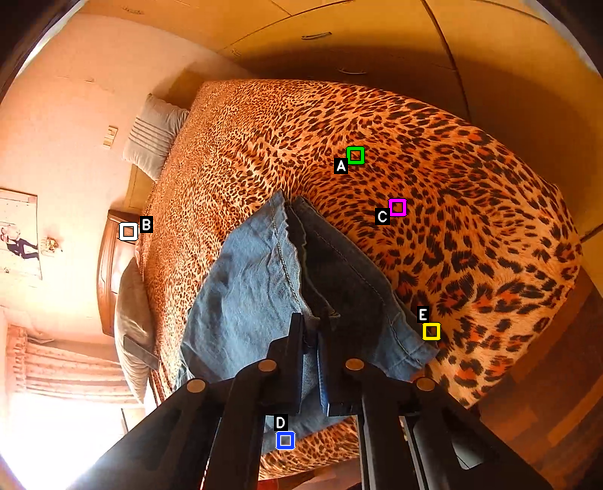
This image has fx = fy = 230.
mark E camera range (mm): 147
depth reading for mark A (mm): 219
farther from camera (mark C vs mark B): mark B
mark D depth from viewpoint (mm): 212
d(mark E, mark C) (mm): 104
